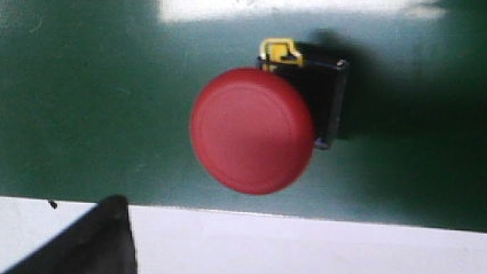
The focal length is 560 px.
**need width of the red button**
around 39 millimeters

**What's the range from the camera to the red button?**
around 168 millimeters

